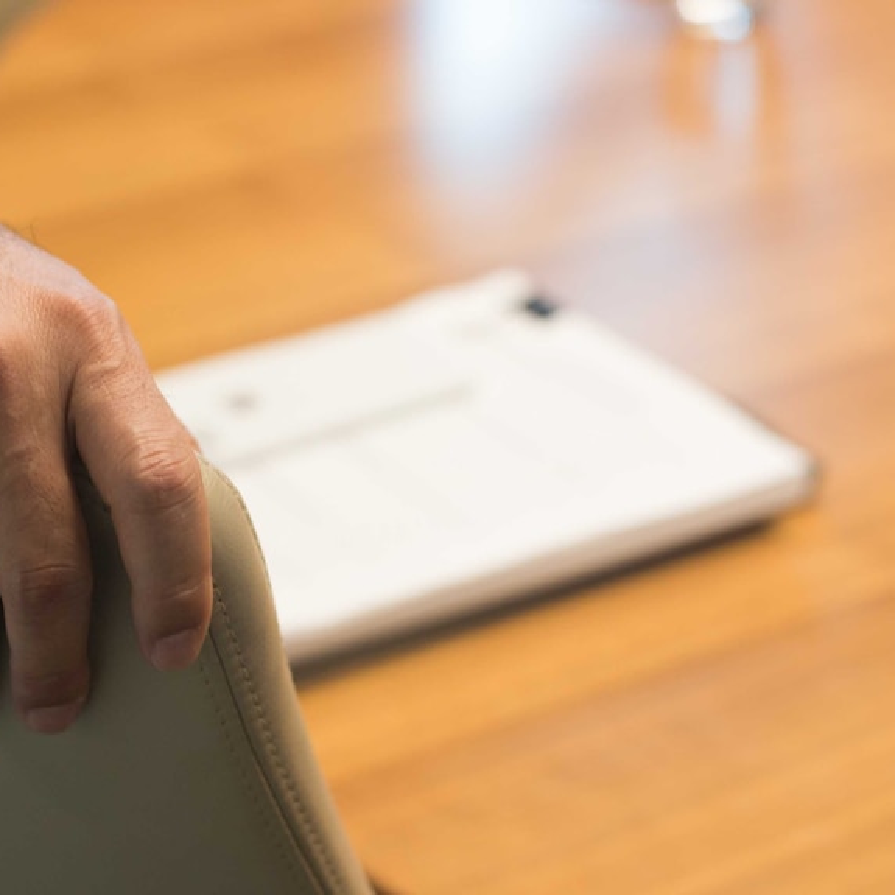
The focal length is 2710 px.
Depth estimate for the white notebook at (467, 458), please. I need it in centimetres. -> Approx. 110.6 centimetres
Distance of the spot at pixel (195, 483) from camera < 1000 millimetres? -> Yes
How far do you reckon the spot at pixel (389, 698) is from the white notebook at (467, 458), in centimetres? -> Approx. 15.4 centimetres
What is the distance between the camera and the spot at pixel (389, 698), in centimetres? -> Approx. 98.4 centimetres
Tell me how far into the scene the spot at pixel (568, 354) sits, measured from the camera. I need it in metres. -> Approx. 1.188 metres
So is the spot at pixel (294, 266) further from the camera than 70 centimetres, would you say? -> Yes
